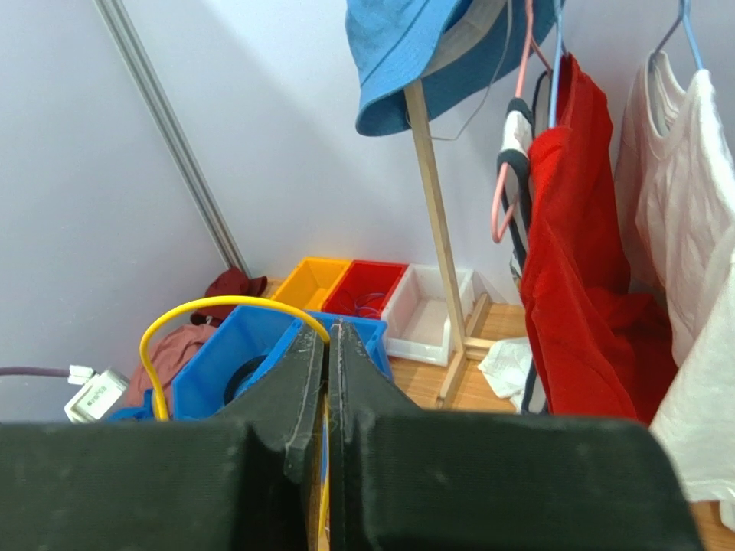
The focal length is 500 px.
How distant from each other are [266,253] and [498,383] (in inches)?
23.17

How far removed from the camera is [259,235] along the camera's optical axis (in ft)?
3.550

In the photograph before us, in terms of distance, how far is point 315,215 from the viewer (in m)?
0.970

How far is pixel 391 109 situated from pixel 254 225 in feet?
1.915

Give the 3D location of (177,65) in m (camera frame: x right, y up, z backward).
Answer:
(-0.352, 0.388, -0.880)

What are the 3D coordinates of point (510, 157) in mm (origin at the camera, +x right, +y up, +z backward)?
(105, 88, -377)

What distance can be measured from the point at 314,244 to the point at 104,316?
432 mm

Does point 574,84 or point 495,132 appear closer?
point 574,84

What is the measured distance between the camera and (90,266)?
0.863m

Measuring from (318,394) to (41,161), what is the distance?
890 mm

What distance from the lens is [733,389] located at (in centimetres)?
32.1

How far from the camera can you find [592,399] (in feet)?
1.320

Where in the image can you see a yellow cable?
(221, 301)

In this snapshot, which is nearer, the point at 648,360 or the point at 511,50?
the point at 511,50

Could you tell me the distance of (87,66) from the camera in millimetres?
828

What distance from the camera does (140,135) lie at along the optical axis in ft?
3.054

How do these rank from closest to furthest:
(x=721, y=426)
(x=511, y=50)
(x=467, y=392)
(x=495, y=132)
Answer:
(x=721, y=426) → (x=511, y=50) → (x=495, y=132) → (x=467, y=392)

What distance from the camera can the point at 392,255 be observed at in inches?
37.39
